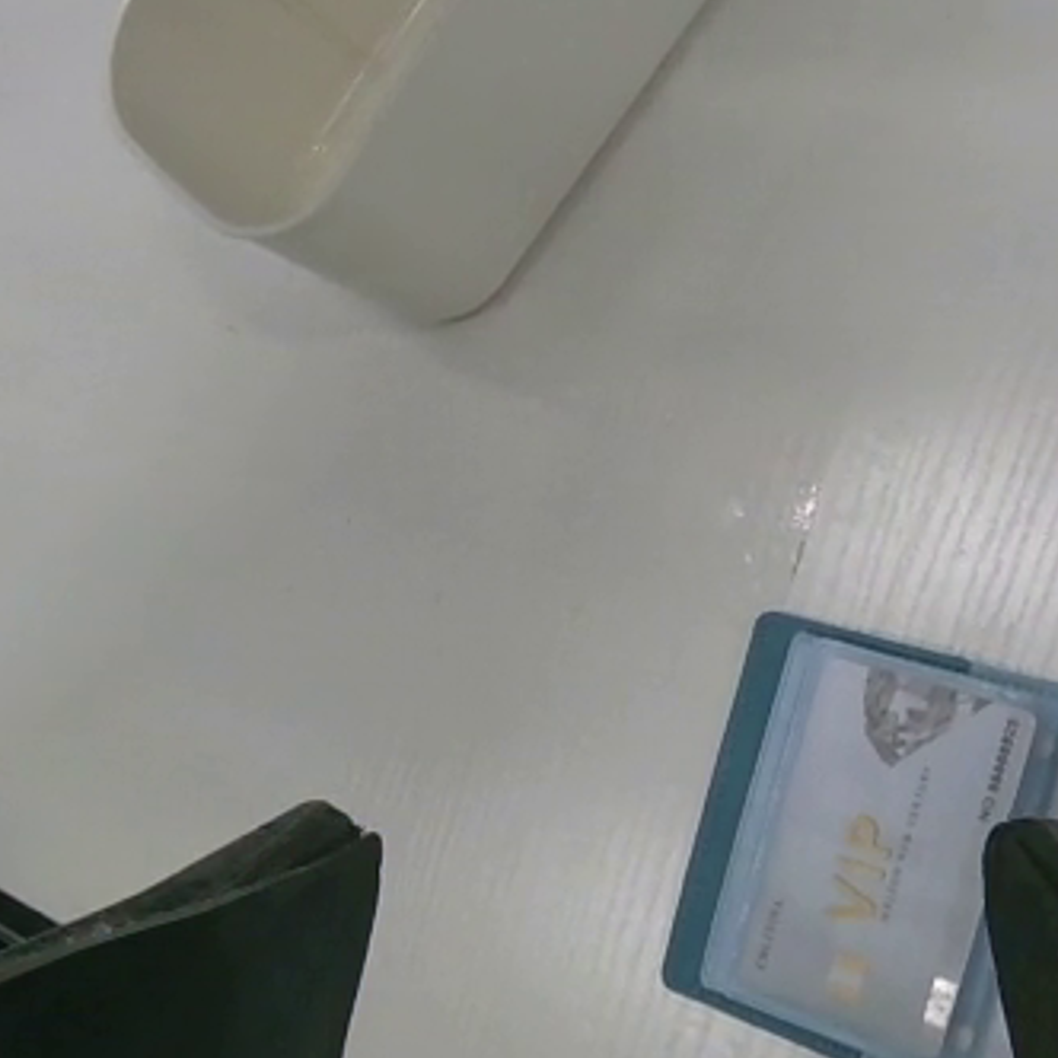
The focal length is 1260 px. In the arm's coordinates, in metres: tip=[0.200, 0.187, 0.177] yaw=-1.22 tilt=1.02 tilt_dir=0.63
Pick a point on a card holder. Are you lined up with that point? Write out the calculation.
Card holder: at (877, 760)
Where the gripper would land if it went straight down: (961, 809)
Error right in the picture ≈ -0.020 m
Error up in the picture ≈ 0.012 m
Picture right, in the arm's axes = (cos(yaw), sin(yaw)) = (cos(-1.22), sin(-1.22)) = (0.344, -0.939)
Picture up, in the arm's axes = (-sin(yaw), cos(yaw)) = (0.939, 0.344)
Move = error right × picture right + error up × picture up = -0.020 × (0.344, -0.939) + 0.012 × (0.939, 0.344) = (0.004, 0.023) m
Goal = tip + move = (0.200, 0.187) + (0.004, 0.023) = (0.204, 0.210) m
Distance to move = √(0.004² + 0.023²) = 0.023 m
Lined up (within 0.02 m)? 0.023 ≥ 0.02, so no
